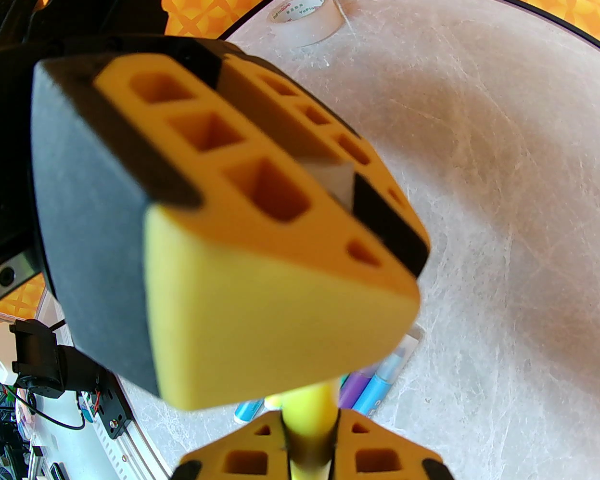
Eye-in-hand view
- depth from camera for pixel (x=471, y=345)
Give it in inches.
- 7.5 in
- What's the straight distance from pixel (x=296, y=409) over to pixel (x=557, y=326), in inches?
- 8.1 in
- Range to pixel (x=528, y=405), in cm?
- 15.6 cm
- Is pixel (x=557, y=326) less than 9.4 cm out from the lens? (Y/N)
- N
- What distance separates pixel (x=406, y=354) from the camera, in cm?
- 20.8 cm
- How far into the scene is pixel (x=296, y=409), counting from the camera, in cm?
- 7.0 cm
